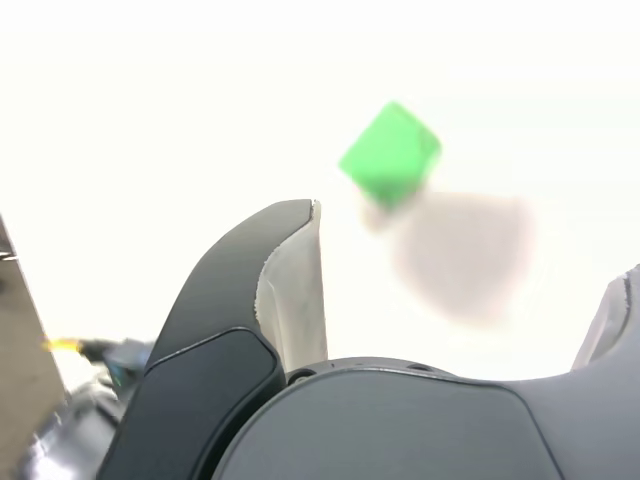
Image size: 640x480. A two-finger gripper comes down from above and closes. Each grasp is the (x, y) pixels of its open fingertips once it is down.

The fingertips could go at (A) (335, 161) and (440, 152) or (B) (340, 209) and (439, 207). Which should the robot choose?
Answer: A

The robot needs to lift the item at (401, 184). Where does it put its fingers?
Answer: [[328, 112], [439, 203]]

